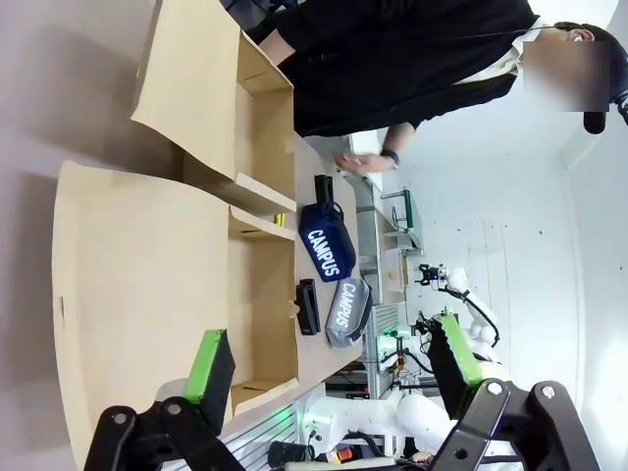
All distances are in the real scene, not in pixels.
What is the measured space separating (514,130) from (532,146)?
364 millimetres

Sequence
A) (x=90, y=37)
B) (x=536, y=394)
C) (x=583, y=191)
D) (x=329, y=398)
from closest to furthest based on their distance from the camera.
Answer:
(x=536, y=394) → (x=90, y=37) → (x=329, y=398) → (x=583, y=191)

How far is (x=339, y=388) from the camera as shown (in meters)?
2.22

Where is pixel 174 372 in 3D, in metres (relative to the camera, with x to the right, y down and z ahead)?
(-0.127, 0.120, 0.293)

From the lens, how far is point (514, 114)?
278.9 cm

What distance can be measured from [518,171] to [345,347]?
10.806 ft

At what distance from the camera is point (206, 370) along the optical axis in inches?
4.35

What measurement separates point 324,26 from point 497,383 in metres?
0.69

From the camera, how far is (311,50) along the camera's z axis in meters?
0.68

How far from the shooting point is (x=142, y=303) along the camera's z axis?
0.28 meters

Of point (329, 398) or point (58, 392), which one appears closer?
point (58, 392)

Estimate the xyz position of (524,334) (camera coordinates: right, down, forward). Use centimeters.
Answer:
(208.7, 92.6, 301.5)

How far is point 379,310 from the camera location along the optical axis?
2187 millimetres

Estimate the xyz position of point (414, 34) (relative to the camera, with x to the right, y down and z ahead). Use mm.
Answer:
(203, -414, 613)

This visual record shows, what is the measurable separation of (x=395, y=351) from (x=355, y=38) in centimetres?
200.6

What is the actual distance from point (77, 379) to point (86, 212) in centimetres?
13.0

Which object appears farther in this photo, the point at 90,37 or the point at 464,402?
the point at 90,37

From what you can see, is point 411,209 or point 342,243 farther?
point 411,209

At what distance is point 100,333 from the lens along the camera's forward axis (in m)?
0.23

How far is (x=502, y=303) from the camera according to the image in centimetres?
315.5

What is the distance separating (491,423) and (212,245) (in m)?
0.33

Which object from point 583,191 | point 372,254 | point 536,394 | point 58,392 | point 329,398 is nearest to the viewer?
point 536,394

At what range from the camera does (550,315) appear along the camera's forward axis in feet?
9.63
